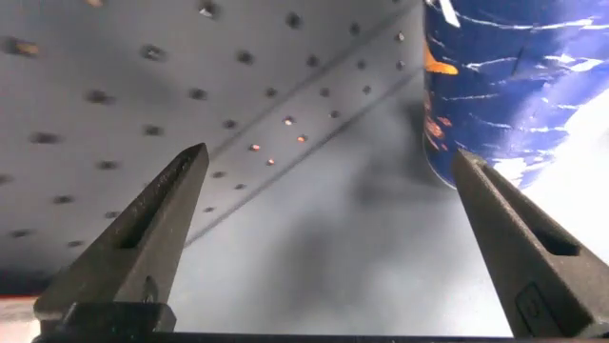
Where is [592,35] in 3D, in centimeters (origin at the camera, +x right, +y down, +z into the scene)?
(5.7, -2.7, 6.2)

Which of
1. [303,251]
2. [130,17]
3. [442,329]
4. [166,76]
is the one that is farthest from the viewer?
[303,251]

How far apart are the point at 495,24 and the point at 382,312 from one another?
0.457 ft

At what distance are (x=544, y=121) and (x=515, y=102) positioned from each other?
0.042 feet

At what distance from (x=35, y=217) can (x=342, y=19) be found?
0.16 metres

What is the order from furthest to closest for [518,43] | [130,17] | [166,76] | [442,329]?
[442,329] → [166,76] → [130,17] → [518,43]

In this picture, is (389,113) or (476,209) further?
(389,113)

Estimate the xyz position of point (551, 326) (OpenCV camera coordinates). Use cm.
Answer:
(5.7, 3.5, 7.2)

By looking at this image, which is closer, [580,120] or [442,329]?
[580,120]

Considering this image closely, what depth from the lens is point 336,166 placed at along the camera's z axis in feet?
0.64

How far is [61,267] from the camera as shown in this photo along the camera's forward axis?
0.539ft

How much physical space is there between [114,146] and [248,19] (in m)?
0.07

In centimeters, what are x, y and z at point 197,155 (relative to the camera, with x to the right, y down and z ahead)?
(-3.9, -0.7, 11.5)

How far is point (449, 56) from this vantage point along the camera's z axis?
8.7 cm

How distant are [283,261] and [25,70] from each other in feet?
0.47

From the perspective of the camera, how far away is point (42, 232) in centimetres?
14.1

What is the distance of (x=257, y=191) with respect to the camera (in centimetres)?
20.6

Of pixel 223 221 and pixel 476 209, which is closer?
pixel 476 209

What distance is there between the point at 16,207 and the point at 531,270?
0.18m

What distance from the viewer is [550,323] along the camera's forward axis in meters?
0.07

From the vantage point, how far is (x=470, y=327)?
0.15 meters

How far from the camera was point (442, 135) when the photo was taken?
125 mm

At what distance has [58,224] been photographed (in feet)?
0.47
